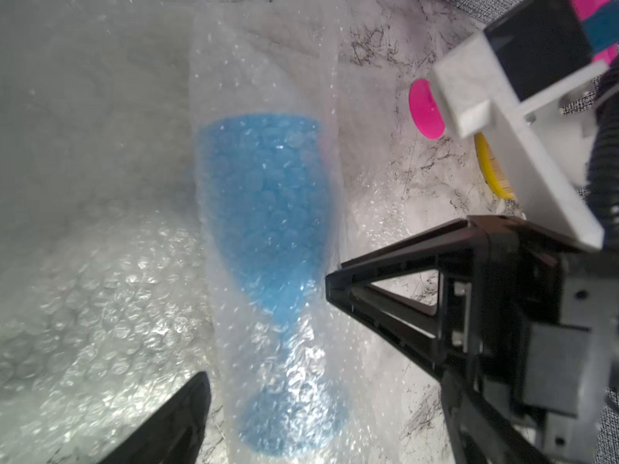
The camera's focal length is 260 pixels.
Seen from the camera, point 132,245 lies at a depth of 17.0 cm.
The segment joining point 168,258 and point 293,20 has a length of 22.5 cm.
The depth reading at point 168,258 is 17.9 cm.
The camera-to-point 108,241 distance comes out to 16.4 cm.
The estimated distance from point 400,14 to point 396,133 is 14.7 cm.
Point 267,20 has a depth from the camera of 23.0 cm.
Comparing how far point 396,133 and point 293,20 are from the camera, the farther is point 396,133.
